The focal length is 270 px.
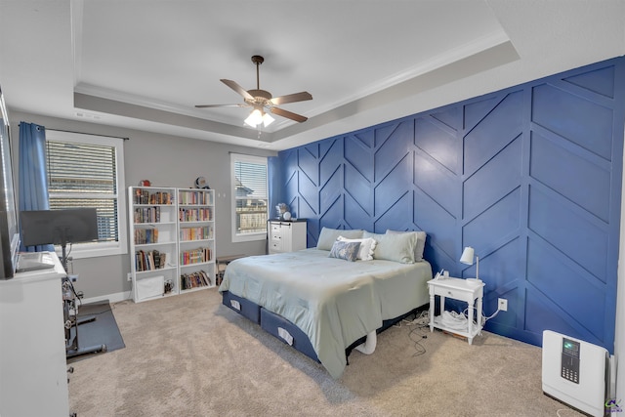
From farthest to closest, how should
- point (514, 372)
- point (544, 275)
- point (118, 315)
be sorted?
point (118, 315), point (544, 275), point (514, 372)

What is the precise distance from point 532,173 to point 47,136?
5.53 meters

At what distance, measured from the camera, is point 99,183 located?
3.86m

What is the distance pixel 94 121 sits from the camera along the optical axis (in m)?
3.69

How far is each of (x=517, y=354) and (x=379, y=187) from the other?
2.40 m

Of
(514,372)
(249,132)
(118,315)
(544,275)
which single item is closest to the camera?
(514,372)

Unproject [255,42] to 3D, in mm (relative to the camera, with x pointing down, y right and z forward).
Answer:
(-1442, -496, 2379)

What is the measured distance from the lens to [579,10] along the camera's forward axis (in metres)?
1.61

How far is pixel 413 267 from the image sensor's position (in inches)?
121

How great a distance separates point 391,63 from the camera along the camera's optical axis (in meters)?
2.77

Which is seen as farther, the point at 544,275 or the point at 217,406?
the point at 544,275

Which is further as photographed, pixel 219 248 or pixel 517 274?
pixel 219 248

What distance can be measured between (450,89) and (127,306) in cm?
472

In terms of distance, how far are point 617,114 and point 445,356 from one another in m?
2.41

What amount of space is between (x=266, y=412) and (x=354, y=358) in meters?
0.90

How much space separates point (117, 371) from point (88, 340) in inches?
32.8

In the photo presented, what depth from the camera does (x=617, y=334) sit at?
6.68 feet

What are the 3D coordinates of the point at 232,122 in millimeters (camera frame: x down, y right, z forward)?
(-1403, -1299, 4473)

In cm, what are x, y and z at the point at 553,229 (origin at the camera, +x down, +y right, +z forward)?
(19, 221, 251)

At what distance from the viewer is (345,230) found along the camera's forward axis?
163 inches

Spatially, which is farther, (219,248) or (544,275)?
(219,248)

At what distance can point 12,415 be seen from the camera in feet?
4.29

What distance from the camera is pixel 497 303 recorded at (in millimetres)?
2854
